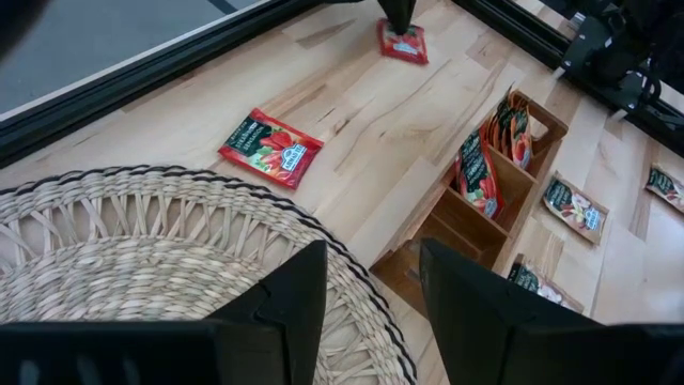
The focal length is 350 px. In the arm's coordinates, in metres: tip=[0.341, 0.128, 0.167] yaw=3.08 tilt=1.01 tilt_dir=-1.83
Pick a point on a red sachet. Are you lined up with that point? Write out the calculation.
Red sachet: at (267, 145)
Spot straight below the gripper: (292, 357)
Offset right in the picture ~ -0.040 m
Offset up in the picture ~ 0.173 m
Picture right, in the arm's axes = (cos(yaw), sin(yaw)) = (cos(3.08), sin(3.08)) = (-0.998, 0.062)
Picture up, in the arm's axes = (-sin(yaw), cos(yaw)) = (-0.062, -0.998)
Move = offset right * picture right + offset up * picture up = -0.040 * (-0.998, 0.062) + 0.173 * (-0.062, -0.998) = (0.029, -0.175) m
Goal = tip + move = (0.341, 0.128) + (0.029, -0.175) = (0.370, -0.047) m
Length of the move = sqrt(0.029**2 + (-0.175)**2) = 0.177 m
Lined up (within 0.02 m)? 0.177 >= 0.02, so no
